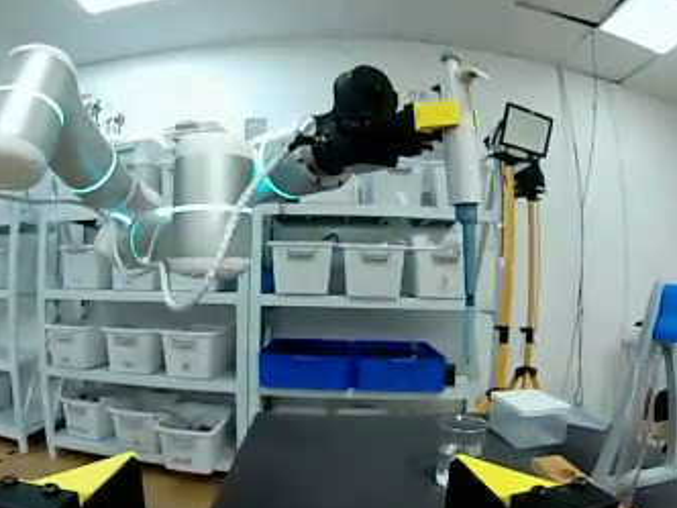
What is the Euclidean distance between pixel (541, 380) and pixel (86, 398)?
(a) 1.6 m (b) 2.8 m
Answer: b
What's the camera's distance to pixel (539, 37)?
(a) 3.7 m (b) 1.5 m (c) 1.0 m (d) 2.4 m
Answer: d
How far is pixel (590, 339) from me, looking through this camera?
(a) 2.5 m (b) 1.4 m (c) 7.7 m (d) 4.4 m
Answer: a
In this image, is pixel (421, 139) over 0.2 m away from the camera?
(a) No (b) Yes
Answer: b
Could you estimate how far pixel (447, 464) is from the camera?
(a) 0.5 m (b) 0.8 m (c) 1.5 m
Answer: a
For this image, determine the depth of pixel (541, 380).
(a) 2.4 m (b) 1.6 m
Answer: a
